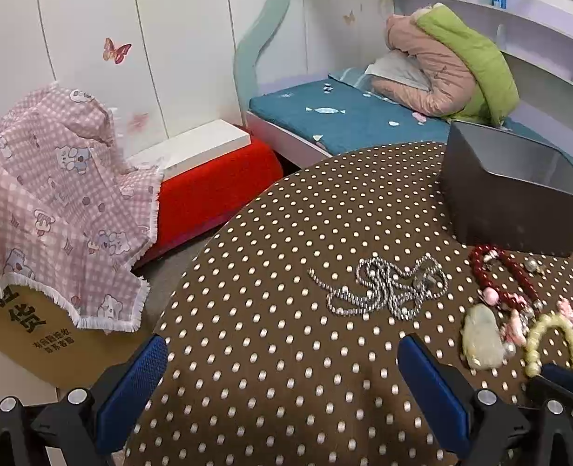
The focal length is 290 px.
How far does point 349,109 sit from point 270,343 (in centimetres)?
117.7

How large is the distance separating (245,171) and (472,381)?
1.096 metres

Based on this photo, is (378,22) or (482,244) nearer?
(482,244)

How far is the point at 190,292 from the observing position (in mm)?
187

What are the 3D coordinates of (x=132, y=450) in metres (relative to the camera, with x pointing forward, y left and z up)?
(0.108, 0.088, -0.120)

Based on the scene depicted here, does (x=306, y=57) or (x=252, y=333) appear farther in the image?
(x=306, y=57)

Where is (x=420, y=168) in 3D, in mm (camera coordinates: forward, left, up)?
(278, -142, 71)

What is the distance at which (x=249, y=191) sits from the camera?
1193mm

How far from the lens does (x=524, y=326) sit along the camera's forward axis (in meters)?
0.133

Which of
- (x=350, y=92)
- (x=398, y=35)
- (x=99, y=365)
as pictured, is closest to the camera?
(x=99, y=365)

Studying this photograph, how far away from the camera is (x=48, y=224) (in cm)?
40.8

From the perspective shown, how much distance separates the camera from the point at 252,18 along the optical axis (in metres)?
1.051

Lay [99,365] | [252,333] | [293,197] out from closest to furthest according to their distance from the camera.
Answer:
[252,333] < [293,197] < [99,365]

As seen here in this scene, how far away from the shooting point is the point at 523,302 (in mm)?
141

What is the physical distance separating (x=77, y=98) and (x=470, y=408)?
1062 millimetres

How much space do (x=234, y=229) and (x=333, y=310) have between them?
10.6cm

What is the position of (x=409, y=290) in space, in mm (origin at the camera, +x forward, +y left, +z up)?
(174, -82, -37)

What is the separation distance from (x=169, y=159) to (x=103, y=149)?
0.299 m

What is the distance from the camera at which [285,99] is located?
1248 mm

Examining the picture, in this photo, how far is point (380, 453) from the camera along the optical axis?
0.343ft

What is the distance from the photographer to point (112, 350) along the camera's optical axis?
2.330 feet

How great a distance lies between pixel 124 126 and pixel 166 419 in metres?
1.255

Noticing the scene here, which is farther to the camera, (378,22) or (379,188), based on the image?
(378,22)
